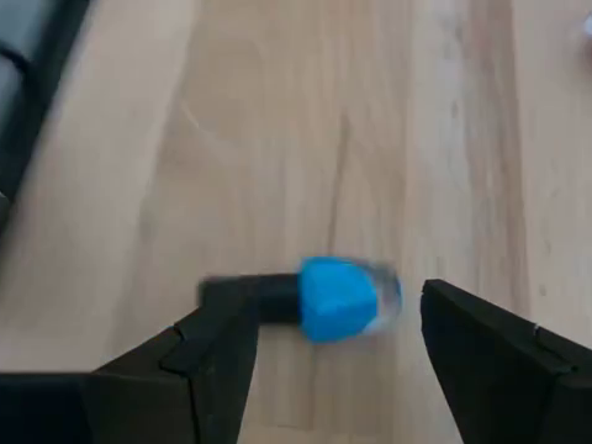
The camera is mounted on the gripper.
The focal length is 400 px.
Operator: How far are the tips of the gripper jaws from the dark cap in m?
Robot: I estimate 0.018 m.
Operator: Where in the image do you see a blue nail polish bottle, and how far from the camera (in m)?
Robot: 337,296, 0.114 m
